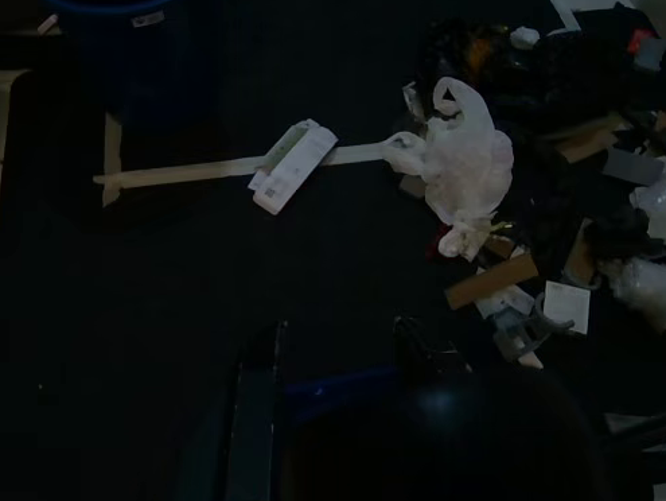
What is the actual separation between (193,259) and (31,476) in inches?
12.55

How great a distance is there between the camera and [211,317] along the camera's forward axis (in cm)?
69.9

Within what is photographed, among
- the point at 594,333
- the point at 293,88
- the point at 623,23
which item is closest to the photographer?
the point at 594,333

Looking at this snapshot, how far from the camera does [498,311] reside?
2.307 ft

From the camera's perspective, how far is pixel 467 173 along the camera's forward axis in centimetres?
73.3

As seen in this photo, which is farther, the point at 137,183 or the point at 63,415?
the point at 137,183

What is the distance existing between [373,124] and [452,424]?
815 millimetres

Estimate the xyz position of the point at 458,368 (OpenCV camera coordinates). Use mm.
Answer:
(24, 23, 107)

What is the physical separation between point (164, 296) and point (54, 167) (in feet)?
0.930

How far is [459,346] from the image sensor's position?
69.3 cm

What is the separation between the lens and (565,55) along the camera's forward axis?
82.4cm

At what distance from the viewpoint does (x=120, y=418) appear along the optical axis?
637mm

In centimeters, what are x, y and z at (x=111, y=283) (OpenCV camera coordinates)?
(-29.5, 4.4, 71.5)

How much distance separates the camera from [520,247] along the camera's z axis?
74.8 cm

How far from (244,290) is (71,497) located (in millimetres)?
310

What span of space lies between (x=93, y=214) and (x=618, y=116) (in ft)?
2.643

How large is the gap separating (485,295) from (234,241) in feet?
1.108

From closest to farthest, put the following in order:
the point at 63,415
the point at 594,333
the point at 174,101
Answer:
the point at 63,415 → the point at 594,333 → the point at 174,101

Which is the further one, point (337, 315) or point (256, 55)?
point (256, 55)

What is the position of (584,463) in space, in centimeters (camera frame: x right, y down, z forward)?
(3.3, 2.8, 7.3)

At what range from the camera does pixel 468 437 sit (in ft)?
0.244

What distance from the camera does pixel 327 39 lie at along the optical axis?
37.21 inches

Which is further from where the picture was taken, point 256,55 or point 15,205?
point 256,55
